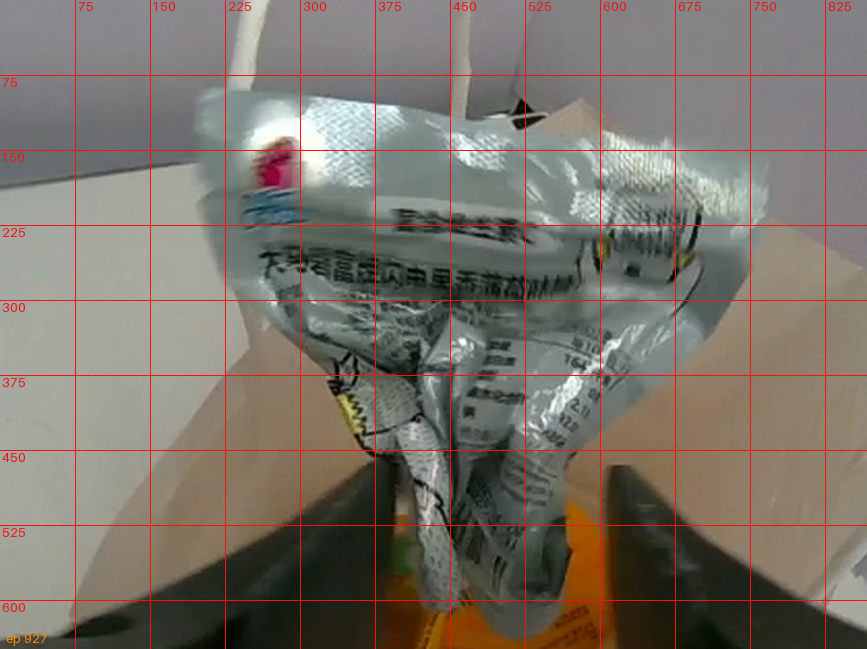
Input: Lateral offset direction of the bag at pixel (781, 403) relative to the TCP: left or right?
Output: Right.
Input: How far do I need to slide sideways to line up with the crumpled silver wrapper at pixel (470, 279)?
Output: From here, 0.3 cm to the left.
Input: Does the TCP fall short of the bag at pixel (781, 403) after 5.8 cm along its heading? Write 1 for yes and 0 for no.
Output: 1
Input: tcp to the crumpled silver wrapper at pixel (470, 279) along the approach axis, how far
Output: I'd say 1.0 cm.
